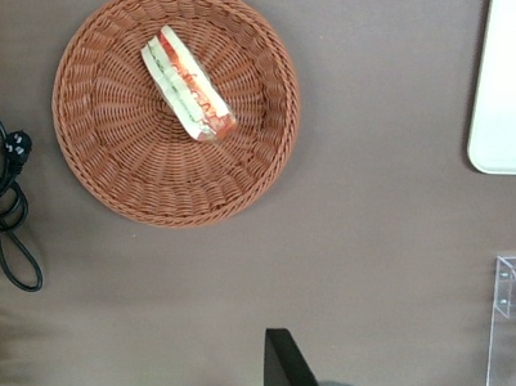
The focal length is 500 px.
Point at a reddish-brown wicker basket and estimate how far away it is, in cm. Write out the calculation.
Position in the image: (128, 148)
Endpoints: (53, 104), (299, 104)
Apparent size = 299 - 53 = 246 px
Real size ≈ 29.1 cm
Depth = focal length * real size / apparent size = 500 * 29.1 / 246 = 59.1 cm
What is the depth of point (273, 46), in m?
0.576
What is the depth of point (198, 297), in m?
0.697
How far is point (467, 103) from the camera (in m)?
0.632
